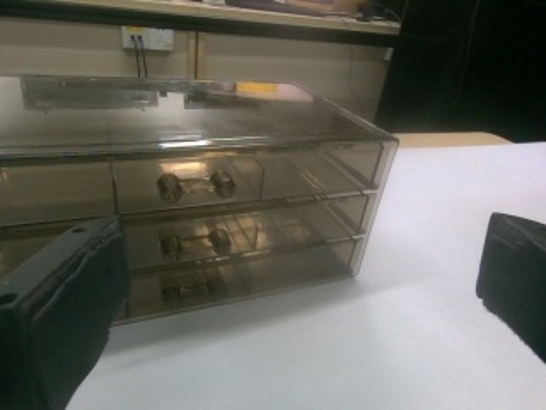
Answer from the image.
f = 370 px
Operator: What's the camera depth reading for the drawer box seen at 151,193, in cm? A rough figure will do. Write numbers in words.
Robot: seventeen centimetres
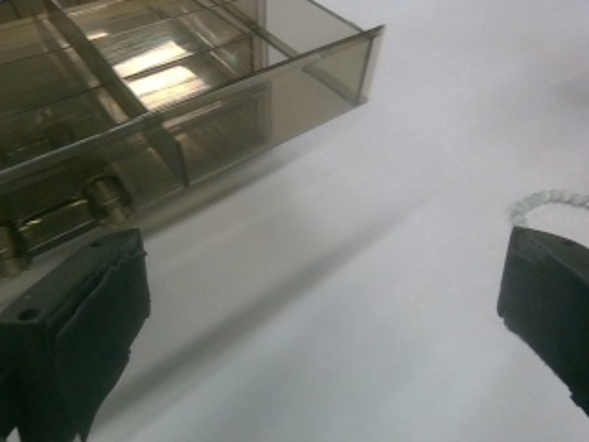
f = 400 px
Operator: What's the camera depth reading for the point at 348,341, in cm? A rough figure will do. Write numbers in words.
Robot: sixteen centimetres
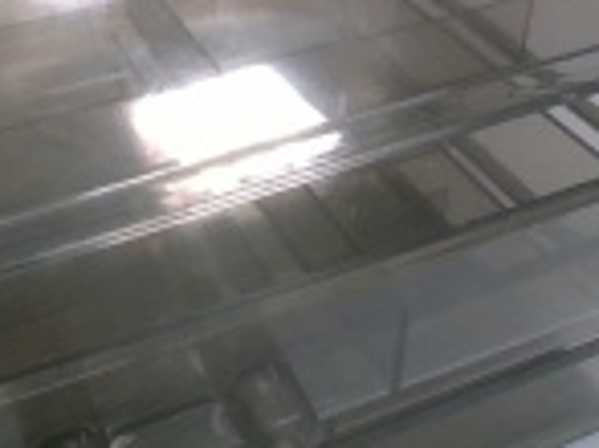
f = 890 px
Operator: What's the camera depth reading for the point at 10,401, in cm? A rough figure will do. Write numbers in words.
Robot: twelve centimetres
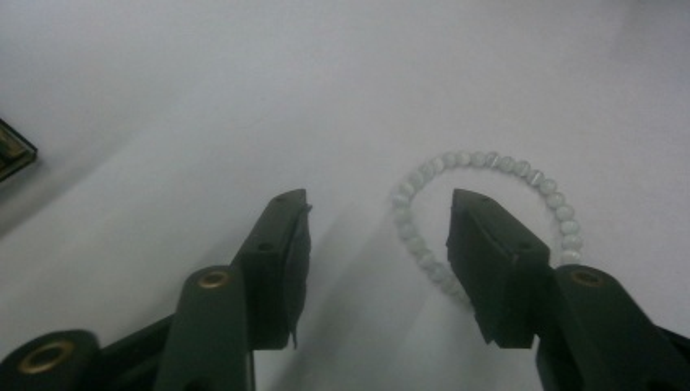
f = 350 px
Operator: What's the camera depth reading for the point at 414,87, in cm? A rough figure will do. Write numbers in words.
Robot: sixteen centimetres
